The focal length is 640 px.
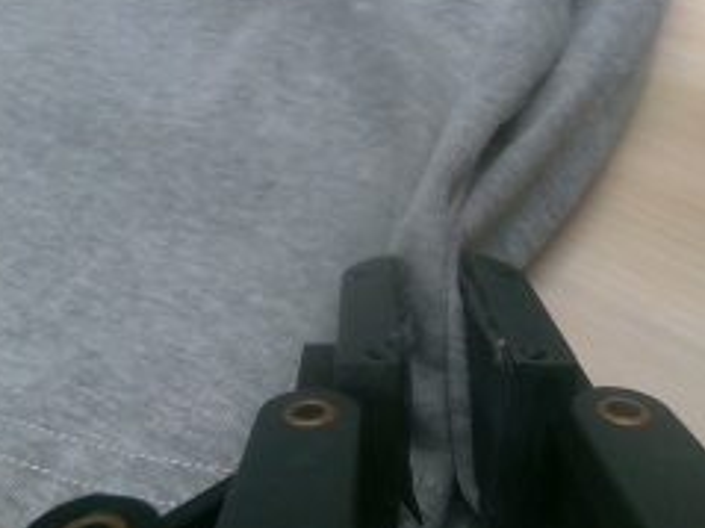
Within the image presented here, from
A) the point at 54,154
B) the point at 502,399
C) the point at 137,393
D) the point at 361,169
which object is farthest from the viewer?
the point at 54,154

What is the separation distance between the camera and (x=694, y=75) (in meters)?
0.137

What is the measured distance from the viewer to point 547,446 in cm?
7.5

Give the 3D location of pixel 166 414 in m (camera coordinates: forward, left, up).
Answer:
(0.114, 0.033, -0.027)

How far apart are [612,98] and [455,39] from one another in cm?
4.1

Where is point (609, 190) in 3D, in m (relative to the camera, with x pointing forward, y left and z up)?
(0.125, -0.051, 0.015)

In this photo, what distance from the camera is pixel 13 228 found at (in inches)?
6.36

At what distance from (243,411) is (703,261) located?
0.095 meters

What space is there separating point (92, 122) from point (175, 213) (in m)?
0.044

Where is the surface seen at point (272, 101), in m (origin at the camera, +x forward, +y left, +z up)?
(0.161, 0.020, 0.041)

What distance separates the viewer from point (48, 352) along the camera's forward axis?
0.132 metres

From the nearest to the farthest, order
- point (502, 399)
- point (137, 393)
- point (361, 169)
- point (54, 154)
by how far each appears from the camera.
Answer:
point (502, 399) < point (137, 393) < point (361, 169) < point (54, 154)

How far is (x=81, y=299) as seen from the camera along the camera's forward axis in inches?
5.51

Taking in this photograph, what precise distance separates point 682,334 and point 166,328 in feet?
0.332

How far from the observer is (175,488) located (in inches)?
4.05

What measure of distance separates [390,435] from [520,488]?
0.68 inches

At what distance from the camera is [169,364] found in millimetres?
122

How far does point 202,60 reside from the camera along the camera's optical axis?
0.562ft

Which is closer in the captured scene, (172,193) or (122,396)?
(122,396)

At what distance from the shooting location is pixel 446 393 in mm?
96

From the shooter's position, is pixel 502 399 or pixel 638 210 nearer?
pixel 502 399

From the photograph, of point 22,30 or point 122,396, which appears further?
point 22,30

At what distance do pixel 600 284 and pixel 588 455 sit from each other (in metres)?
0.060
